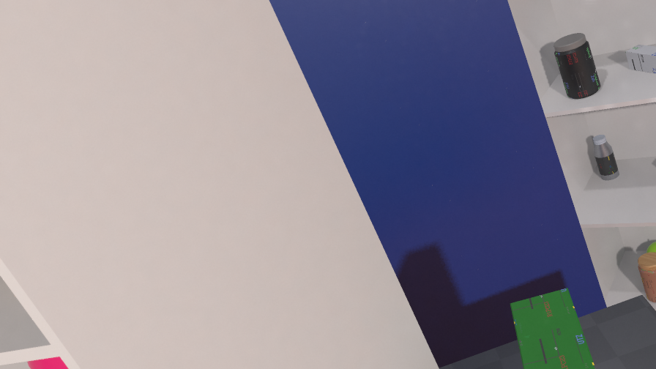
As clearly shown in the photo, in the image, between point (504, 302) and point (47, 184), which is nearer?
point (47, 184)

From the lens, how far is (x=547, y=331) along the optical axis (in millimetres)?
443

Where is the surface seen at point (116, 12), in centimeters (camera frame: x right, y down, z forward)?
(-8.7, -7.0, 27.4)

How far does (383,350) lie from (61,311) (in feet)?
0.80

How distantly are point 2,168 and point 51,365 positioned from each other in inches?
8.74

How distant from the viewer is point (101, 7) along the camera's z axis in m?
0.27

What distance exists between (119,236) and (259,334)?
0.09m

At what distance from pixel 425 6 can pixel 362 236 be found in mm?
445

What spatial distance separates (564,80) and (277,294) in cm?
131.5

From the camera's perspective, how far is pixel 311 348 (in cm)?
34.8

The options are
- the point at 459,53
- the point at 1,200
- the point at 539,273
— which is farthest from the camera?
the point at 539,273

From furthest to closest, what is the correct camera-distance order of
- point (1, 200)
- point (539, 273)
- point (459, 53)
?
point (539, 273)
point (459, 53)
point (1, 200)

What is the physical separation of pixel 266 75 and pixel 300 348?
149mm

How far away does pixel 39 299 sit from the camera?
0.21 metres

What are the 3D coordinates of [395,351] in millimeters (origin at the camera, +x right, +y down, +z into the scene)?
(44, 109, 437)

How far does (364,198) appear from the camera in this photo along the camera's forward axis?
34.92 inches

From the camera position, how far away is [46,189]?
0.734 feet

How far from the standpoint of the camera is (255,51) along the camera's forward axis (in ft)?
1.20

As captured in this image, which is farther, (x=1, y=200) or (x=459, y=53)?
(x=459, y=53)

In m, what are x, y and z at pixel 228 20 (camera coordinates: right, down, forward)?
(-0.052, -0.085, 0.347)

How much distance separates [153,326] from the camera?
0.829 feet

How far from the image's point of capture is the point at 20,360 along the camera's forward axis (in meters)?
0.23
